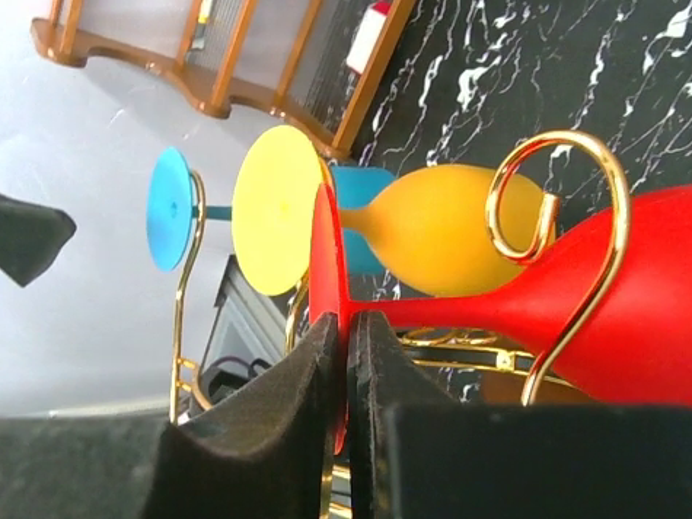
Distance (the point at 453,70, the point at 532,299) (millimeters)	432
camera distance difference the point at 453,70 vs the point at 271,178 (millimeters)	277
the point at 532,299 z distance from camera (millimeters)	160
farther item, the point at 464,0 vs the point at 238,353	point at 238,353
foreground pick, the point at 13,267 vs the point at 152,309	point at 13,267
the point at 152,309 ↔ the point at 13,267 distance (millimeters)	537
